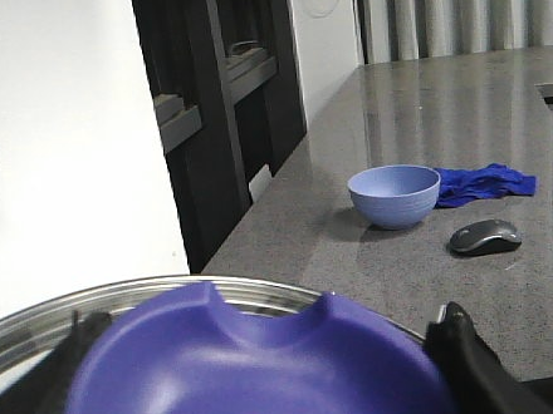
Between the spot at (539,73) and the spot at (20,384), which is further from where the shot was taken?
The spot at (539,73)
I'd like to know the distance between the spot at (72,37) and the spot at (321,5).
204.5 centimeters
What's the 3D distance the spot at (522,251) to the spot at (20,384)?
87.1 centimeters
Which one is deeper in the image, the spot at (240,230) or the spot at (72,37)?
The spot at (240,230)
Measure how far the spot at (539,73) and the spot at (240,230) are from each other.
131.5 centimeters
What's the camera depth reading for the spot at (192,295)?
9.8 centimeters
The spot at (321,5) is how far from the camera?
254.0 centimeters
